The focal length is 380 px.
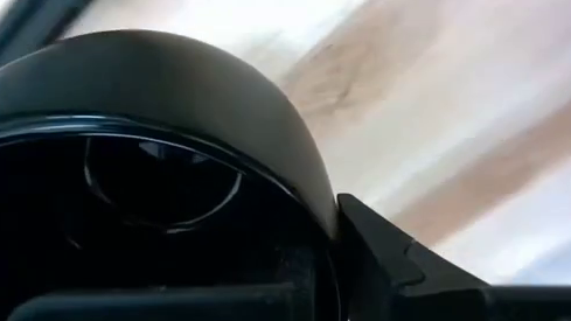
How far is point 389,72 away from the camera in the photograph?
19.5 centimetres

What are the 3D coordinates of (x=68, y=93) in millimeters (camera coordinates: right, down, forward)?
(-39, -12, 67)

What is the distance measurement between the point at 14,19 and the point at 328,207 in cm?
19.8

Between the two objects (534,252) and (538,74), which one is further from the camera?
(534,252)

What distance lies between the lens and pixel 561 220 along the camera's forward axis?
0.683ft

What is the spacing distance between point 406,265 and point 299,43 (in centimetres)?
15.3

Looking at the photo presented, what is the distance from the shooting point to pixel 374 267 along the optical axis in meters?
0.066

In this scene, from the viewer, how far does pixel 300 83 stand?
202 mm

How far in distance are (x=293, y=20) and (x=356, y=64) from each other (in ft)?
0.131

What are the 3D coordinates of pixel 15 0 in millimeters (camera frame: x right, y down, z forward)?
(-134, -80, 185)

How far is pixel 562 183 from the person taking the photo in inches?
7.97

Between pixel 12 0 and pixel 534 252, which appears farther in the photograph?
pixel 534 252

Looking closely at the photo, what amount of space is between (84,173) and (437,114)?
16.8cm

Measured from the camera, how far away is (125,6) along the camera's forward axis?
19.9 cm

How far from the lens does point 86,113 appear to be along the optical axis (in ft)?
0.206

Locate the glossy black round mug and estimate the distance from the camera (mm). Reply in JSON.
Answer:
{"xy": [125, 166], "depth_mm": 139}

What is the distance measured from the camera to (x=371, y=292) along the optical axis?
6.8 cm
